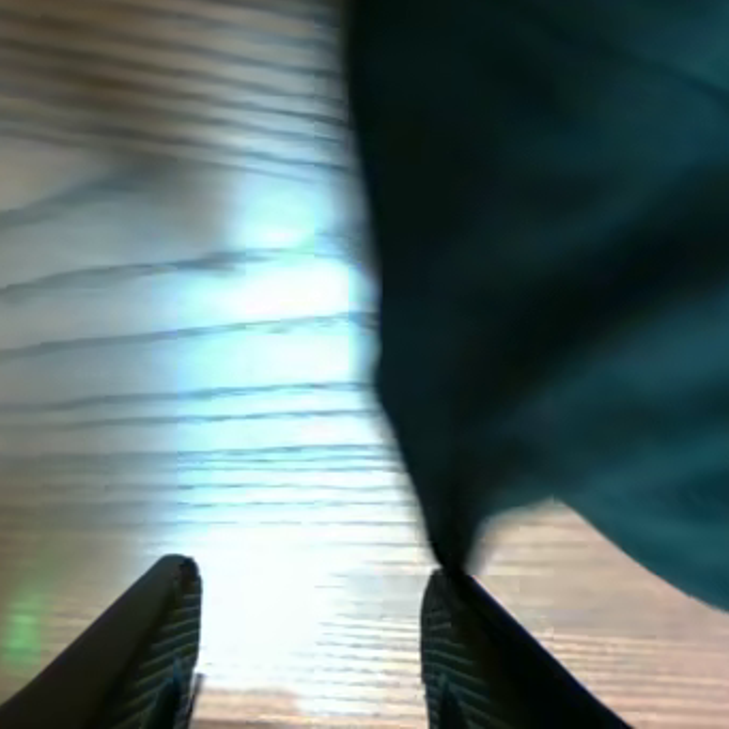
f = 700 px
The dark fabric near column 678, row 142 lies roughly 0.09 m from the fingertips.
